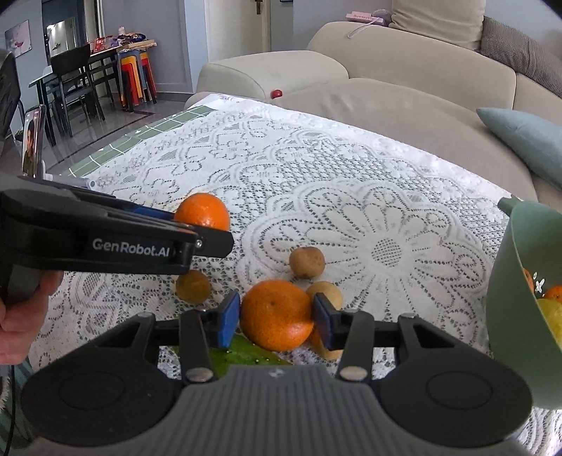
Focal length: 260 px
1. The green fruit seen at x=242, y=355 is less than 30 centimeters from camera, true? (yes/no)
Yes.
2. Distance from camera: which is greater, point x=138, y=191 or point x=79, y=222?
Point x=138, y=191, it's more distant.
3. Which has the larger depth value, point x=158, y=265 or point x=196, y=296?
Point x=196, y=296 is farther.
